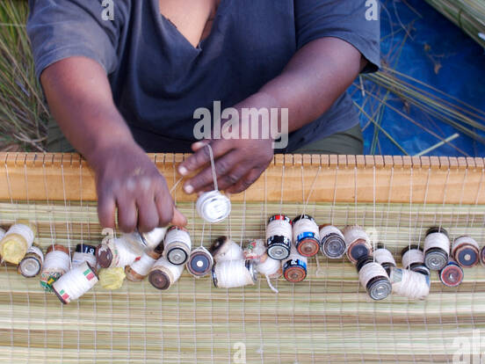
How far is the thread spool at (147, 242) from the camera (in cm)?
193.4
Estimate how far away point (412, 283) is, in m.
1.98
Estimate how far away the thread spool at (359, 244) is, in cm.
196.2
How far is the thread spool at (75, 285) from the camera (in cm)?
194.4
